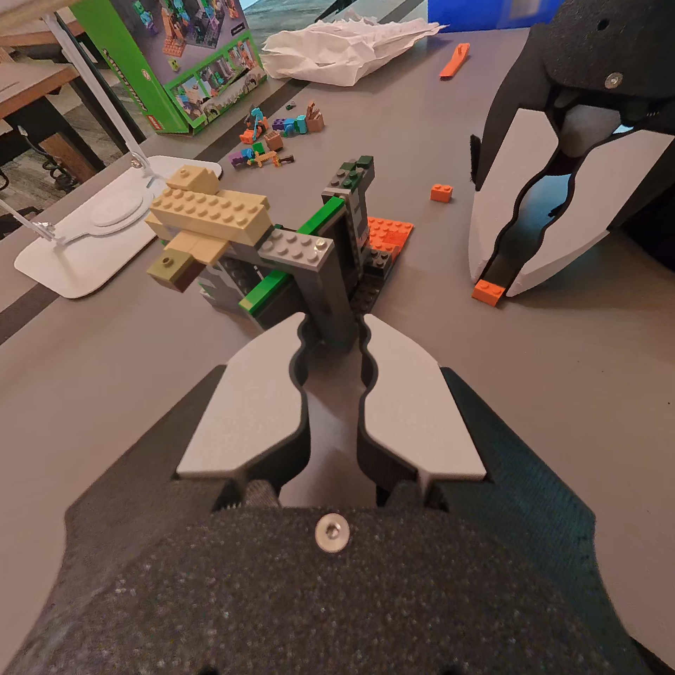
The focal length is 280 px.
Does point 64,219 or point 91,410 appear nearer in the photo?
point 91,410

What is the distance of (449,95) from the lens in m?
0.34

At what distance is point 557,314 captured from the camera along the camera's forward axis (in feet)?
0.58

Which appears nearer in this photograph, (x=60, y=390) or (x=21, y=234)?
(x=60, y=390)

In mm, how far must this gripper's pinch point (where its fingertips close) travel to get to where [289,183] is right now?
234

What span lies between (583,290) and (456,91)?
1.021ft

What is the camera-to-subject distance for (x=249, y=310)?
12.7 cm

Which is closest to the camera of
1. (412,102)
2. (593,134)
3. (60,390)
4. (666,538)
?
(666,538)

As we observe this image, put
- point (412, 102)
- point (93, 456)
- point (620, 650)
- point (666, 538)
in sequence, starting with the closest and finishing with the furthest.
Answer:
point (620, 650) < point (666, 538) < point (93, 456) < point (412, 102)

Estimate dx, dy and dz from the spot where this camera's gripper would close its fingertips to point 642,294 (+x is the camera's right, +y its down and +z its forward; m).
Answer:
(0.186, -0.017, 0.028)

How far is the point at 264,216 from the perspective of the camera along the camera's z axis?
5.00 inches

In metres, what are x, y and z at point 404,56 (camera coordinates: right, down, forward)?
(0.099, -0.419, 0.423)

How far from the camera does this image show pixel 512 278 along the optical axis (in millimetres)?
180

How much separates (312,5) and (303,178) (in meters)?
4.95

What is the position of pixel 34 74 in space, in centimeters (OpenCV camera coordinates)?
(-118.8, -103.1, 111.0)

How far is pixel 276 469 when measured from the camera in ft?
0.22

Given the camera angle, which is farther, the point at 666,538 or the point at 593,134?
the point at 593,134

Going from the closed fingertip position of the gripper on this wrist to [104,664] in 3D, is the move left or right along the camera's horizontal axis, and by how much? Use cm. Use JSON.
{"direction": "left", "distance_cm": 2.8}

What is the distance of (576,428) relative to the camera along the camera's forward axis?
0.14m

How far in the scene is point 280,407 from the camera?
7.8 cm

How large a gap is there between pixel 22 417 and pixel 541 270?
0.37 m

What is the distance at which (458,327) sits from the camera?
0.18m

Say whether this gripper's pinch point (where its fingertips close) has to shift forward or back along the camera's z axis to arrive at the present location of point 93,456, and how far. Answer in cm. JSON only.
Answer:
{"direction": "forward", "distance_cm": 4.3}

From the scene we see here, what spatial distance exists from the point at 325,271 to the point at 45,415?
0.24 m

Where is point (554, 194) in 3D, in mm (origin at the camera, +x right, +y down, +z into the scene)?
(174, -114, 226)

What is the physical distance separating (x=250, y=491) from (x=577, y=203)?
0.642 ft

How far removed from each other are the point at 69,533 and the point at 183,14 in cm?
56.6
